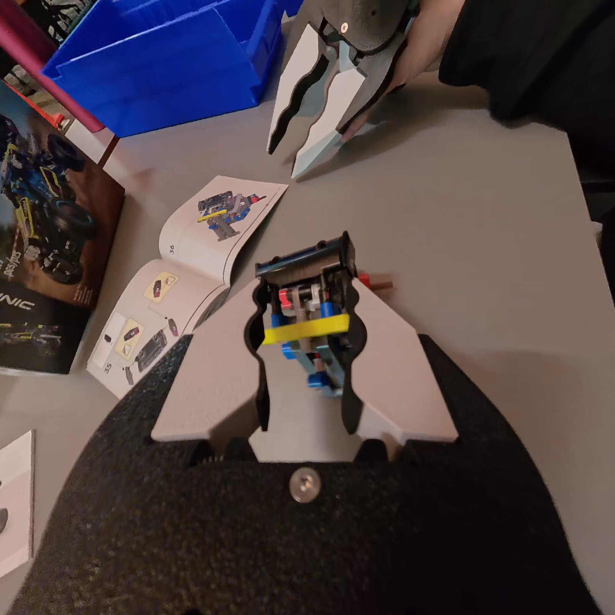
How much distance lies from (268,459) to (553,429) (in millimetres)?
175

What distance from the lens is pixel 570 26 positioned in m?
0.172

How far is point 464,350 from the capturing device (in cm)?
17.4

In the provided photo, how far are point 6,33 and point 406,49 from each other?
1.769 feet

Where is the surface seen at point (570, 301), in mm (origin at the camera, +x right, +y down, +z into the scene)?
(171, -4, 167)

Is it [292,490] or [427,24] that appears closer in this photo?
[292,490]

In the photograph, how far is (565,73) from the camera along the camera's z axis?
0.192m

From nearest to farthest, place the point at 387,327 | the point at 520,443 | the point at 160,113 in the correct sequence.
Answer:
the point at 520,443 → the point at 387,327 → the point at 160,113

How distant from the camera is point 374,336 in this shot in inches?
3.66

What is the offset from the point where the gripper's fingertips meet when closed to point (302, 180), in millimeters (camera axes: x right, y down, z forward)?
(-5, -123, 125)

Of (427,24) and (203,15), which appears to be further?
(203,15)

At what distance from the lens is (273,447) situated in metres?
0.184

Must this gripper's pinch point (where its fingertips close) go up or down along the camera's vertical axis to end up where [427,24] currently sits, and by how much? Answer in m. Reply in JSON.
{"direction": "up", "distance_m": 0.207}

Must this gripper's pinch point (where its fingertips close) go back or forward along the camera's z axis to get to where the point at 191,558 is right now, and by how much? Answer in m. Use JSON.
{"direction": "back", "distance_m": 0.112}

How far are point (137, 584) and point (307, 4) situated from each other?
335 mm

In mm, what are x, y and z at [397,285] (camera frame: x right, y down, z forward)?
(71, -17, 204)

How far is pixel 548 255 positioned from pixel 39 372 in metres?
0.436

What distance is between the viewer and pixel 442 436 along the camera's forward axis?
0.062 metres

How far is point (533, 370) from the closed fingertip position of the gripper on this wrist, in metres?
0.149

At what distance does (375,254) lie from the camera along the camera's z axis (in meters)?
0.220

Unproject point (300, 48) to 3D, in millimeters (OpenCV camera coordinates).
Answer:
(-6, -222, 221)

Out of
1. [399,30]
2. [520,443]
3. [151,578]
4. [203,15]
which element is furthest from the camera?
[203,15]

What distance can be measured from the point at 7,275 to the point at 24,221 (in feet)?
0.184

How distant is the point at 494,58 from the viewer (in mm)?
206

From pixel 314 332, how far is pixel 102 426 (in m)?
0.087

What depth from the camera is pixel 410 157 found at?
249 millimetres

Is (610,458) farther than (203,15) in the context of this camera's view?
No
